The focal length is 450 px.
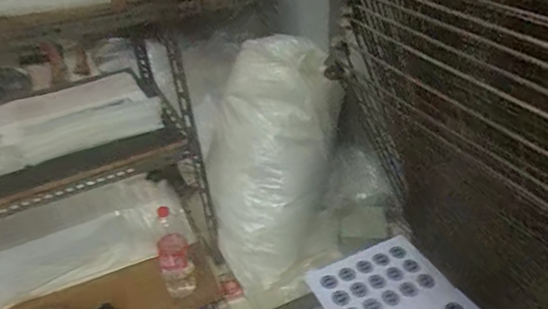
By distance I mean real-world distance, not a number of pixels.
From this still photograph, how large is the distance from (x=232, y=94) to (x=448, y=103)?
0.68 metres

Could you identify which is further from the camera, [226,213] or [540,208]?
[226,213]

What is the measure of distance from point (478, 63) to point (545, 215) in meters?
0.39

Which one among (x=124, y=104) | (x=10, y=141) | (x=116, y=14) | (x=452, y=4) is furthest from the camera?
(x=124, y=104)

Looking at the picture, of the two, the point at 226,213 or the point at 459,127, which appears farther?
the point at 226,213

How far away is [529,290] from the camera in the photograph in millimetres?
1087

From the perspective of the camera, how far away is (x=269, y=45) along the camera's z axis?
1326 millimetres

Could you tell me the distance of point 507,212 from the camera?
1088 millimetres

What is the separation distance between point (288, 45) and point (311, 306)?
2.362ft

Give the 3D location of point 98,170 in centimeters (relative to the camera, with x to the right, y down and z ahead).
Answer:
(-42.3, 3.9, 109.4)

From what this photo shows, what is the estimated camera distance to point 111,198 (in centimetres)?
158.1

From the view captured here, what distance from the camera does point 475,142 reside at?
105.3cm

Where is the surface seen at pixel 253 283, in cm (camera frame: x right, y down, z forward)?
(-5.8, 37.6, 132.5)

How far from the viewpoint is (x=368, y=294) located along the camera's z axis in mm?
1163

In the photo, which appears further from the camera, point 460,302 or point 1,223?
point 1,223

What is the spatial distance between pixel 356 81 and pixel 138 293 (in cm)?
96.6

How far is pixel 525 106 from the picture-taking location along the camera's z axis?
0.97 meters

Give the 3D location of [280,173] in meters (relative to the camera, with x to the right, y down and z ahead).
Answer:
(0.019, 0.057, 1.334)

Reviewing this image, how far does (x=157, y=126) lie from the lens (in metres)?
1.21

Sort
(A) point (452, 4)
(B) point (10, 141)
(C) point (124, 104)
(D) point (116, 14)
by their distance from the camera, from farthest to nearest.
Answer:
1. (C) point (124, 104)
2. (B) point (10, 141)
3. (D) point (116, 14)
4. (A) point (452, 4)

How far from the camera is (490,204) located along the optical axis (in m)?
1.10

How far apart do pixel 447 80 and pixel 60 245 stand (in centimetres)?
118.8

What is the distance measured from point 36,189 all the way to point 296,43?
0.78m
